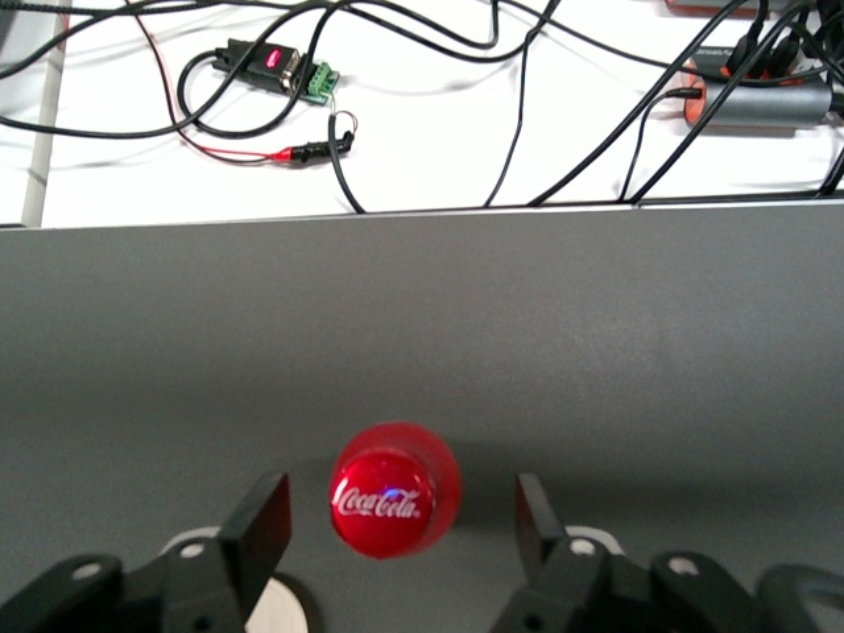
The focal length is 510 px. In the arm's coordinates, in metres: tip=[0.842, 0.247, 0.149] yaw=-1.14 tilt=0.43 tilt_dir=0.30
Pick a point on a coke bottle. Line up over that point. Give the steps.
Coke bottle: pixel (388, 496)
Going straight down, the gripper lands at: (396, 491)
Error right in the picture ≈ -0.001 m
Error up in the picture ≈ 0.000 m
Picture right, in the arm's axes = (cos(yaw), sin(yaw)) = (cos(-1.14), sin(-1.14)) = (0.418, -0.909)
Picture up, in the arm's axes = (-sin(yaw), cos(yaw)) = (0.909, 0.418)
Move = error right × picture right + error up × picture up = -0.001 × (0.418, -0.909) + 0.000 × (0.909, 0.418) = (0.000, 0.001) m
New position = tip + move = (0.842, 0.247) + (0.000, 0.001) = (0.842, 0.248) m
Length of the move = √(0.000² + 0.001²) = 0.001 m
Lined up before moving (within 0.02 m)? 0.001 < 0.02, so yes
